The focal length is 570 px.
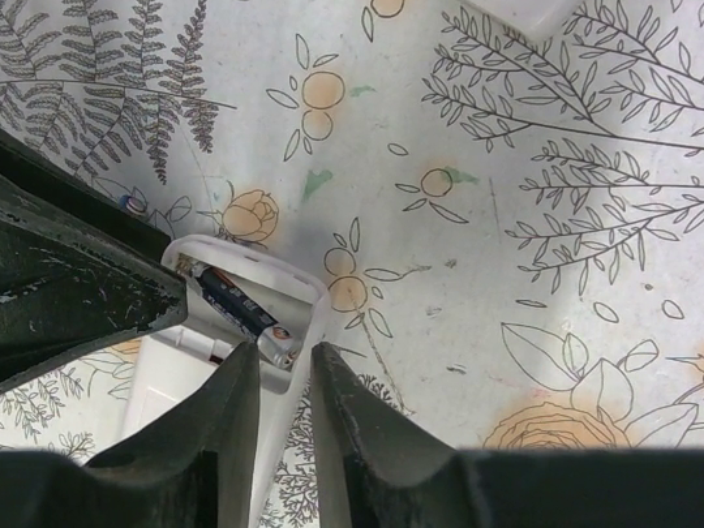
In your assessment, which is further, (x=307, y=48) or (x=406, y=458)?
(x=307, y=48)

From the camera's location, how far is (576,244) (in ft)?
0.521

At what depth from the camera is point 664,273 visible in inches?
6.11

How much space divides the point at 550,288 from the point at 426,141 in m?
0.053

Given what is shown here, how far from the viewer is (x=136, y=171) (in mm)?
184

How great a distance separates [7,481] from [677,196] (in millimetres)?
162

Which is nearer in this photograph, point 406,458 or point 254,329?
point 406,458

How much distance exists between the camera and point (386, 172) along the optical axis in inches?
6.57

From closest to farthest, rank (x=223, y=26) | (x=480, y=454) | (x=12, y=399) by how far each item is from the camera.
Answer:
(x=480, y=454) < (x=223, y=26) < (x=12, y=399)

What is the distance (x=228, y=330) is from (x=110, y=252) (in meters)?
0.047

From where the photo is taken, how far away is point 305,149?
17.1cm

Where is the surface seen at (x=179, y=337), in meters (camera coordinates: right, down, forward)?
(-0.055, 0.023, 0.172)

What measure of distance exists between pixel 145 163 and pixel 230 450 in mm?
125

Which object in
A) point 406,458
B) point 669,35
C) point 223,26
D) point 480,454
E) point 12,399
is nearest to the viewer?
point 480,454

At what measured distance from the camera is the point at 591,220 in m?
0.157

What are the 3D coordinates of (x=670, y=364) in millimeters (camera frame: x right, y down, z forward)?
(83, 27, 157)

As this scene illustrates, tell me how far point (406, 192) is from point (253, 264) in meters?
0.049

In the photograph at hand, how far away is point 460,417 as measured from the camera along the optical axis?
171 millimetres

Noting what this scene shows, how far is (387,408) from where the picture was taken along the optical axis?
0.098 meters

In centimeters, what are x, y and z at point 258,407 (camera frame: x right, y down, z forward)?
(-2.6, 4.0, 15.4)

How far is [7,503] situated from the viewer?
30mm

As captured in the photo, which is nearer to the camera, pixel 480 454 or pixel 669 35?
pixel 480 454

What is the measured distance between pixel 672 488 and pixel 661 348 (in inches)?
5.46
